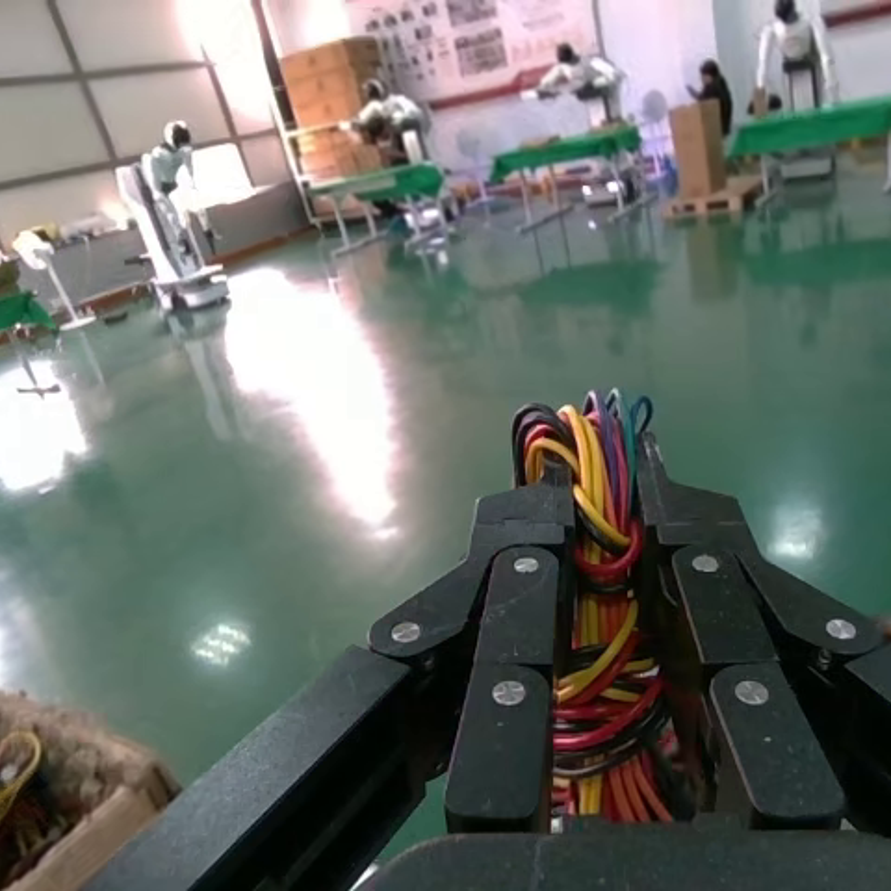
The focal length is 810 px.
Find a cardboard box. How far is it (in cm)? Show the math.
Pixel: (693, 119)
Endpoints: (693, 104), (704, 196)
Span in pixels = √((704 - 693)² + (196 - 104)²) = 93 px
True span ≈ 73.2 cm
Depth = focal length × true span / span in pixels = 810 × 73.2 / 93 = 637.5 cm
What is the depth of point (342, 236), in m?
9.138
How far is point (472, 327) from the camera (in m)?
4.957
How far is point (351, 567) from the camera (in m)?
2.620
